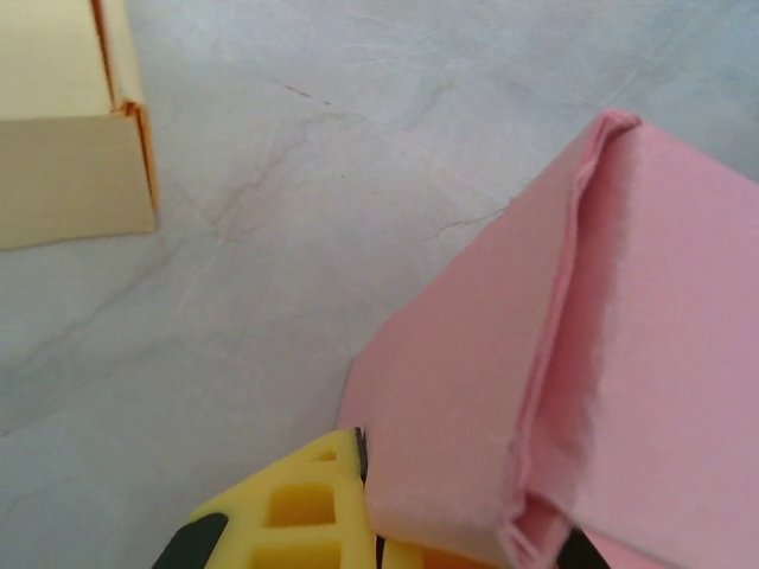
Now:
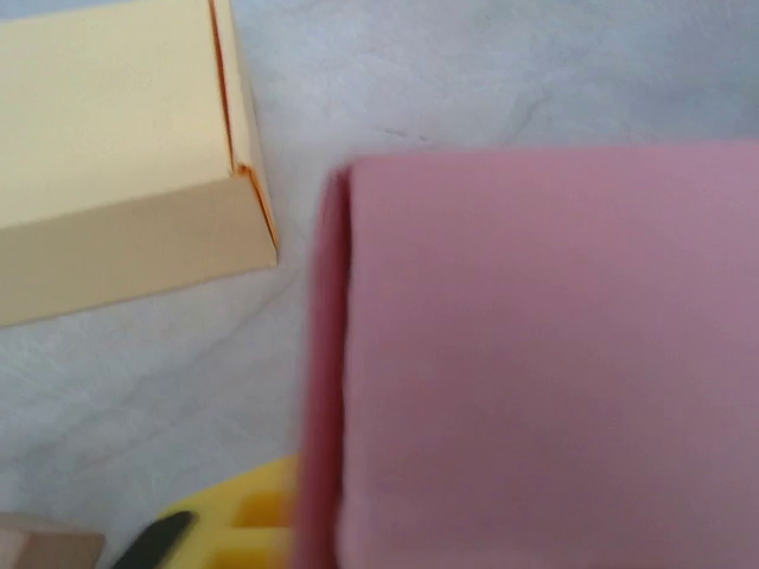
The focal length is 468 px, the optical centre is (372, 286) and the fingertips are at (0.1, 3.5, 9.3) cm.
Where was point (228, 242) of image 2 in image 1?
[93, 197]
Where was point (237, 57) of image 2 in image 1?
out of view
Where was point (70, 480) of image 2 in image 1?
out of view
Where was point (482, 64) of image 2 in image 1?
[388, 35]
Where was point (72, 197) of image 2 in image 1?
out of view
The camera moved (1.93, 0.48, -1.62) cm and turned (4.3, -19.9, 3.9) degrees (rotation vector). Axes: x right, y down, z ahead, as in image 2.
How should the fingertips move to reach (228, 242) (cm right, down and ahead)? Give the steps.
Match in image 1: (93, 197)
Lens distortion: small
With the camera's turn undone = (93, 197) rotated by (-4.3, 19.9, -3.9) degrees = (280, 254)
Disparity in x = 280 - 228 = 52 px
Pixels from centre = 280 - 372 = -92 px
Depth = (focal length * move right - pixels from centre * move ahead) / disparity = (468 * 1.93 - (-92) * (-1.62)) / 52 = (903.24 - 149.04) / 52 = 754.2 / 52 = 14.5 cm
Right of the camera = (x - centre x) * depth / focal length = (228 - 372) * 14.5 / 468 = -4.5 cm
Down from the camera = (y - centre y) * depth / focal length = (242 - 286) * 14.5 / 468 = -1.4 cm
Offset = (right, down, depth) - fingertips = (-4.5, -1.4, 14.5) - (0.1, 3.5, 9.3) = (-4.6, -4.9, 5.2) cm
Between the fingers? no
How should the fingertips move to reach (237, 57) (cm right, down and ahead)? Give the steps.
Match in image 1: out of view, so can't triangulate
Estimated depth ~ 16.0 cm
Right of the camera = (x - centre x) * depth / focal length = (237 - 372) * 16.0 / 468 = -4.6 cm
Down from the camera = (y - centre y) * depth / focal length = (57 - 286) * 16.0 / 468 = -7.8 cm
Offset = (right, down, depth) - fingertips = (-4.6, -7.8, 16.0) - (0.1, 3.5, 9.3) = (-4.7, -11.3, 6.7) cm
Between the fingers? no
